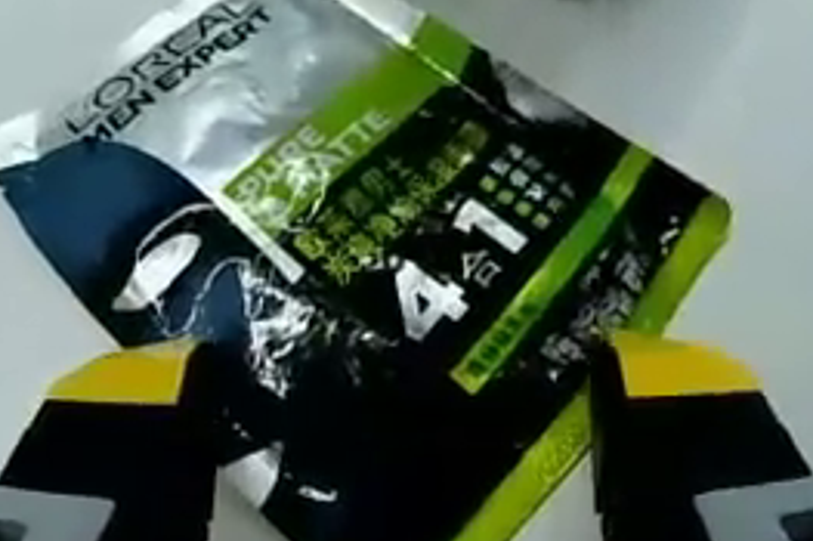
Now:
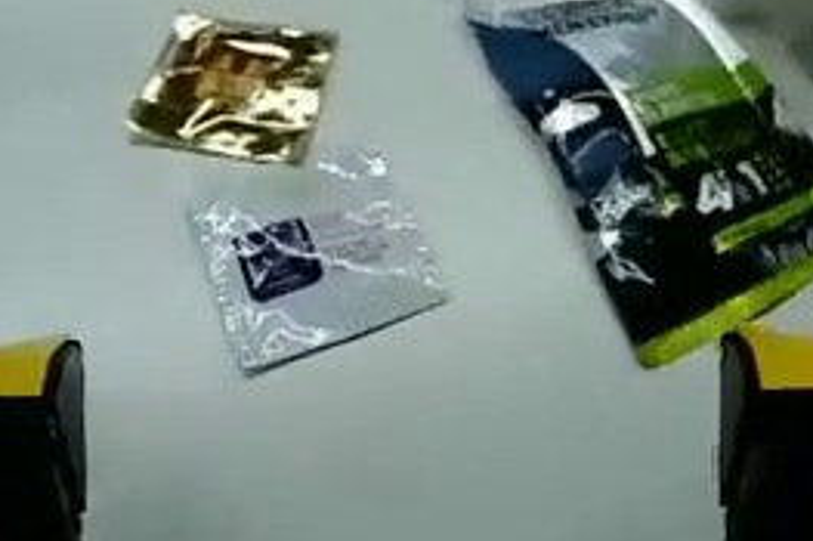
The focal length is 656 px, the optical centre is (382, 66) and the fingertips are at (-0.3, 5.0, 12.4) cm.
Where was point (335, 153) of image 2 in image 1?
out of view
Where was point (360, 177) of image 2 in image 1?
out of view
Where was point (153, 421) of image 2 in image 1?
out of view
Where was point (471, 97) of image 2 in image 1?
[27, 293]
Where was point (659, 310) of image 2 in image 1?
[401, 534]
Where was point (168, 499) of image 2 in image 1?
out of view
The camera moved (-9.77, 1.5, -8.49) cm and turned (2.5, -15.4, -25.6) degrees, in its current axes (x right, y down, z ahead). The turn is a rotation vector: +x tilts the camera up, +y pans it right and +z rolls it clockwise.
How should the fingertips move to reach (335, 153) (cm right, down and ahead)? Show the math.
In image 1: out of view, so can't triangulate
Depth ≈ 21.5 cm
Right of the camera = (x - centre x) * depth / focal length = (335 - 382) * 21.5 / 656 = -1.5 cm
Down from the camera = (y - centre y) * depth / focal length = (153 - 66) * 21.5 / 656 = 2.9 cm
Offset = (right, down, depth) - fingertips = (-1.5, 2.9, 21.5) - (-0.3, 5.0, 12.4) = (-1.2, -2.1, 9.1) cm
Would closing now pinch that exact spot? no
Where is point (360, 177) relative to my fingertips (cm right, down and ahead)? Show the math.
In image 1: out of view, so can't triangulate
Depth ≈ 20.9 cm
Right of the camera = (x - centre x) * depth / focal length = (360 - 382) * 20.9 / 656 = -0.7 cm
Down from the camera = (y - centre y) * depth / focal length = (177 - 66) * 20.9 / 656 = 3.5 cm
Offset = (right, down, depth) - fingertips = (-0.7, 3.5, 20.9) - (-0.3, 5.0, 12.4) = (-0.4, -1.5, 8.5) cm
Would closing now pinch that exact spot? no
